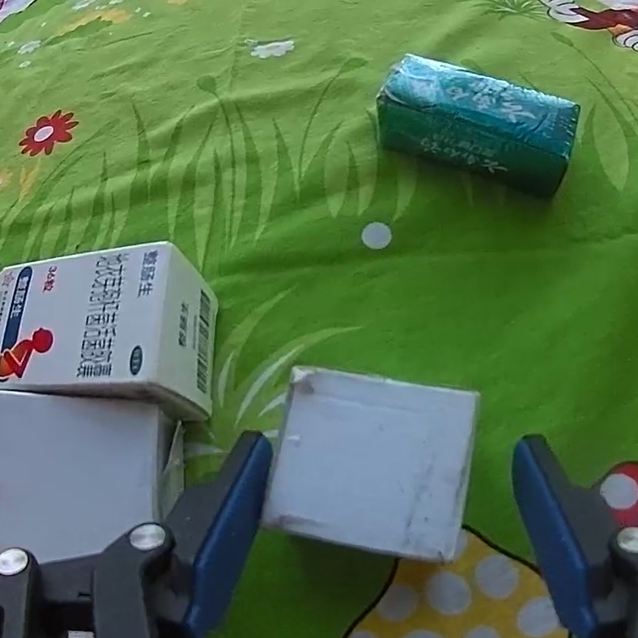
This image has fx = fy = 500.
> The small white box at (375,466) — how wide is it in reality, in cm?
~4 centimeters.
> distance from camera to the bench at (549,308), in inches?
~6 inches.
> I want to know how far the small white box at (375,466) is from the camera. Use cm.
~11 centimeters.
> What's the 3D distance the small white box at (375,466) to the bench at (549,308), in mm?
~82 millimeters.
